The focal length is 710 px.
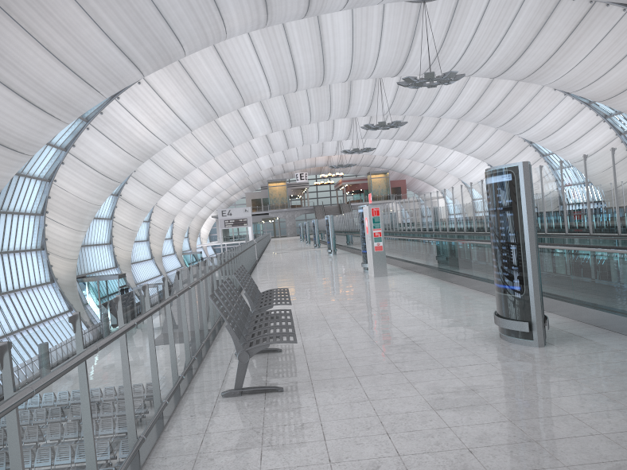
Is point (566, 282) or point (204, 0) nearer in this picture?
point (566, 282)

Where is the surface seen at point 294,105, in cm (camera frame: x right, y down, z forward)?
(-168, -1168, 6335)

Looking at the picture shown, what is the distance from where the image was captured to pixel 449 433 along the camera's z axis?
4.58 m

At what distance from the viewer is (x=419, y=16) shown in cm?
4314

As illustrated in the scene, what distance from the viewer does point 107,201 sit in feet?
198

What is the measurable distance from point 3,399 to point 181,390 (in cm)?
388

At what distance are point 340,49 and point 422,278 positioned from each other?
104 ft

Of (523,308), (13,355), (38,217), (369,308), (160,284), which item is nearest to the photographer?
(13,355)

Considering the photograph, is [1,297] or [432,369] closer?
[432,369]

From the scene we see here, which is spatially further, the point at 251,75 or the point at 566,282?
the point at 251,75

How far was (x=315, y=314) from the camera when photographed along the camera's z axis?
11350 millimetres

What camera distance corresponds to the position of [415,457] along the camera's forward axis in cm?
417

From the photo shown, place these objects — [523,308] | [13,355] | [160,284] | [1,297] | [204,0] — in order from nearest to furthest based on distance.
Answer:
[13,355] → [160,284] → [523,308] → [204,0] → [1,297]

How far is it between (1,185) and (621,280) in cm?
2952

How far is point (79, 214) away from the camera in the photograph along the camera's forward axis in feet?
156

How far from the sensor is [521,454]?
4066 millimetres

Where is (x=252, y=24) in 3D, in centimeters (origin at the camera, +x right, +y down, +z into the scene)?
(-278, -963, 3210)

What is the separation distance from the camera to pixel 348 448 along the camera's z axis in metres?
4.46

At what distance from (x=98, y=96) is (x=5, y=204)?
37.6 feet

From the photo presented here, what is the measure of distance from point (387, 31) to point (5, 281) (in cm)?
2701

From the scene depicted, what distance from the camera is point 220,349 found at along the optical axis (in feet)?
28.6

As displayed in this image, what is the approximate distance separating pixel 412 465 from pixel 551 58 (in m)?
47.8

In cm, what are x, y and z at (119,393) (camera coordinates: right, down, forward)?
(-123, 100, 451)
